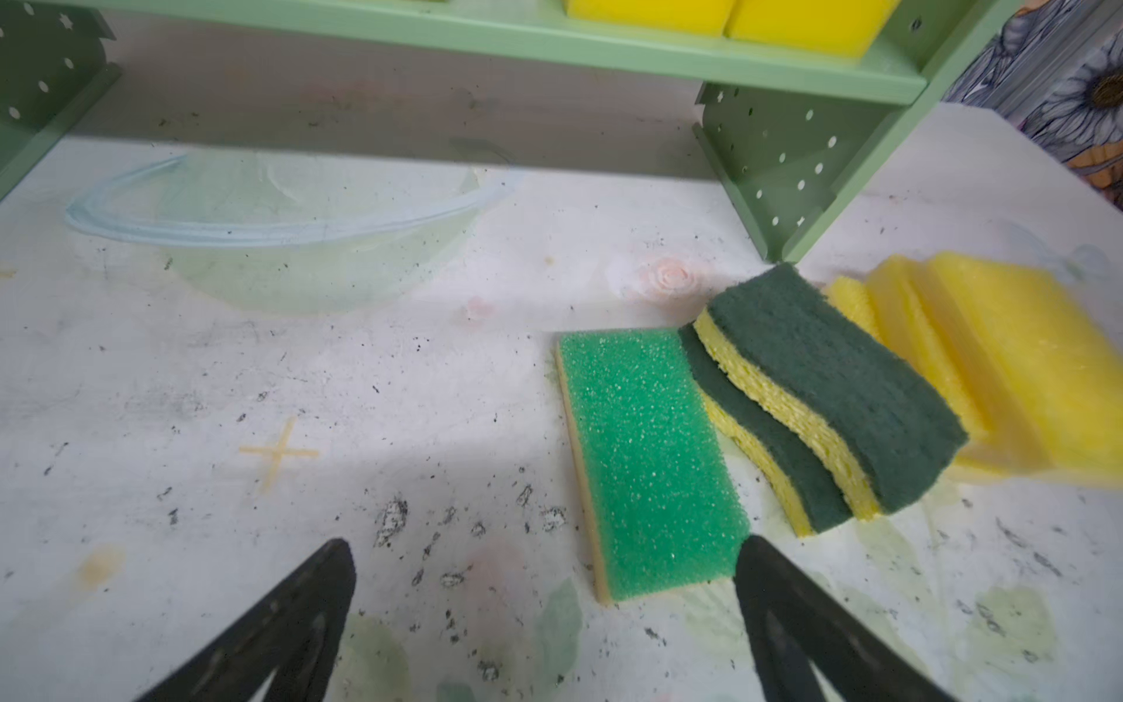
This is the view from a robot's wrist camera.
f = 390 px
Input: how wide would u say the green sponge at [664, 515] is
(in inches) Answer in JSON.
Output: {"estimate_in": 2.7}
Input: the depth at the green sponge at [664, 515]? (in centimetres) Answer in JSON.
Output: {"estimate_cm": 16.7}
